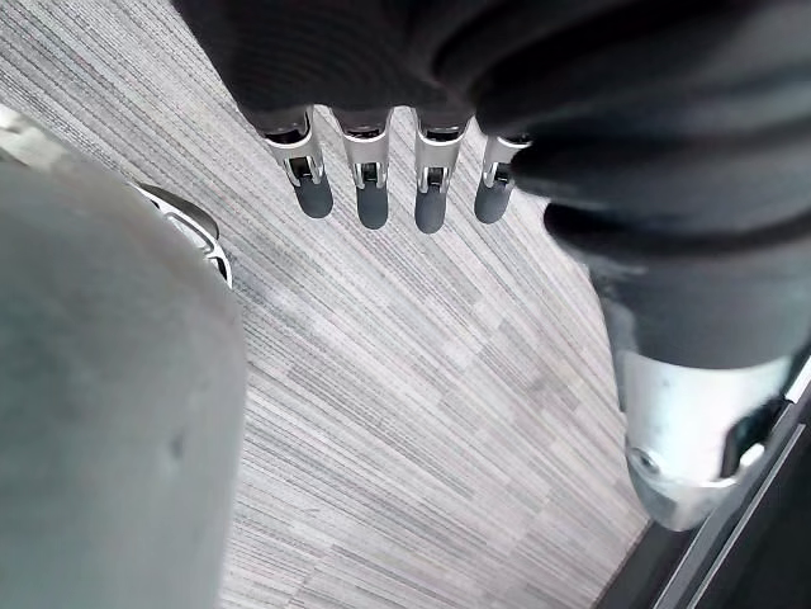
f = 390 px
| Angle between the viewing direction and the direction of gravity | 25 degrees |
